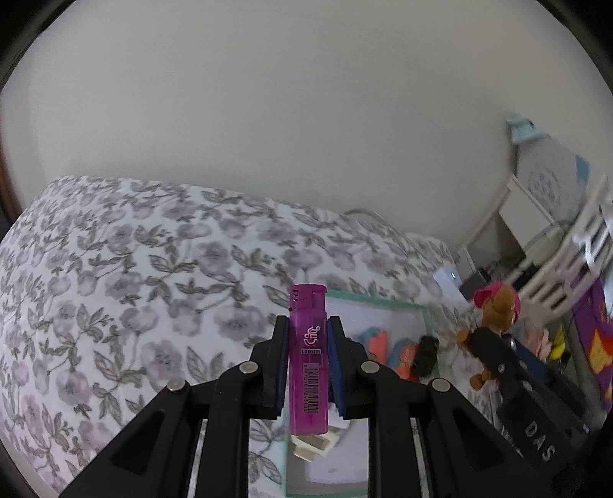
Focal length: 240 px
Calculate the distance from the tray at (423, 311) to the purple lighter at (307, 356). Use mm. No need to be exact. Around 342mm.
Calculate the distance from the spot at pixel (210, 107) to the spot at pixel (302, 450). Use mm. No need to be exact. Around 598mm.
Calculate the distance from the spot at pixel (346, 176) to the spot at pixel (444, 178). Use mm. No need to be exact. Around 250mm.
